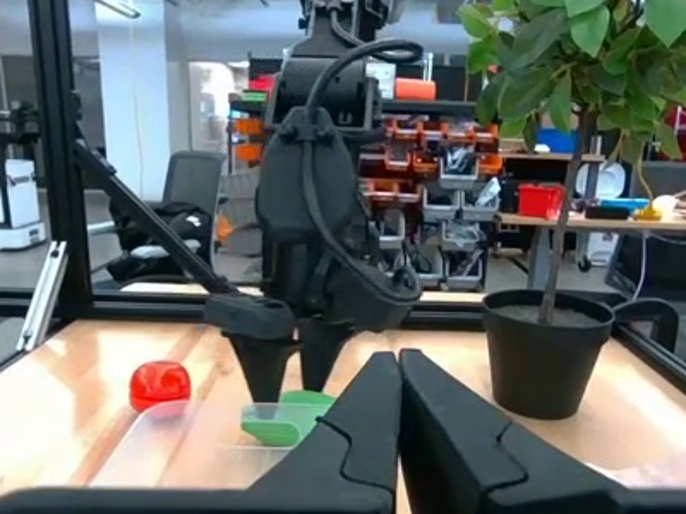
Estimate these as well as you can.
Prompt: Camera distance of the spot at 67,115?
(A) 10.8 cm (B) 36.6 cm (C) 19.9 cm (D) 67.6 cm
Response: D

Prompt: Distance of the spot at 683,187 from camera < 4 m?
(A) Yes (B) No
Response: A

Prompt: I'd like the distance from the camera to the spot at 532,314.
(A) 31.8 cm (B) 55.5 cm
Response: B

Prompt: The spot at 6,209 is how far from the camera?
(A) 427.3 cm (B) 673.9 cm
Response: A

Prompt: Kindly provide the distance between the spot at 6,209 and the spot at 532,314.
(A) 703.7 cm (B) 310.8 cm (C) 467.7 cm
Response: C

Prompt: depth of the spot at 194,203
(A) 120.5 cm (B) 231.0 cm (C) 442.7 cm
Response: B

